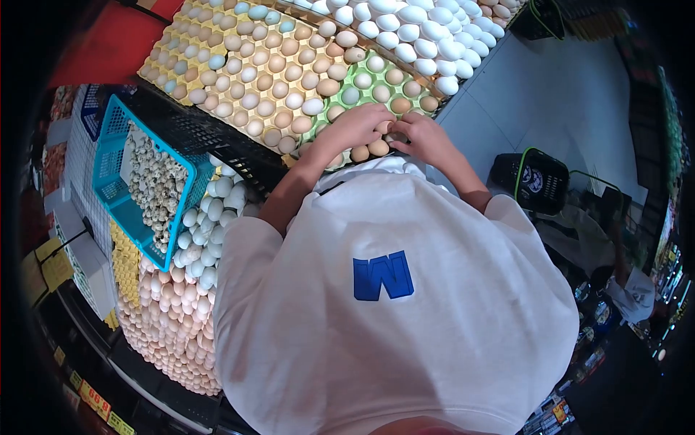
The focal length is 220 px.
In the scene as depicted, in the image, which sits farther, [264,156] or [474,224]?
[264,156]

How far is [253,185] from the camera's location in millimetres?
456

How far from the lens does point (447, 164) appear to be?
1.095ft

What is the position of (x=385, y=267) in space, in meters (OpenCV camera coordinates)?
(0.026, 0.043, 0.207)

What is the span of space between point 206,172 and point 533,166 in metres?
1.801

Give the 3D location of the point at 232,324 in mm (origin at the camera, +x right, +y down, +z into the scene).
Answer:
(-130, 105, 184)

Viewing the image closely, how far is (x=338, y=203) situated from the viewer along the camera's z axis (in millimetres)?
327

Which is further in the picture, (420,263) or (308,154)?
(308,154)

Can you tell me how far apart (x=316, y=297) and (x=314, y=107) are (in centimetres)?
37.2

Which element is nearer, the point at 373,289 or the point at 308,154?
the point at 373,289

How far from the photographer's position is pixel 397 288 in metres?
0.187

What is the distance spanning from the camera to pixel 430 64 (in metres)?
0.354

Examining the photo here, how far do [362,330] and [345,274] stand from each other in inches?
2.17

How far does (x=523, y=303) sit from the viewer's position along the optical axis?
13.3 centimetres

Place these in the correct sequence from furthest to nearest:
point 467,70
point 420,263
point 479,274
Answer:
1. point 467,70
2. point 420,263
3. point 479,274

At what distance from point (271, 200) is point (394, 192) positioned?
0.208 metres

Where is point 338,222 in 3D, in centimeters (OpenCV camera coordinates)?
(-2.5, 0.0, 28.9)

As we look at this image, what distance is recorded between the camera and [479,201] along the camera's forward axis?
338mm

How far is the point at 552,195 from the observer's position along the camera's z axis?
1.114 meters

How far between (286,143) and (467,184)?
355 millimetres

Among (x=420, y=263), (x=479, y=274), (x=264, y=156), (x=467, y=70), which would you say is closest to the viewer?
(x=479, y=274)

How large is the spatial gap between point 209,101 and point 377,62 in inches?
15.36

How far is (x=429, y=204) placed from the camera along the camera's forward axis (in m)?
0.241
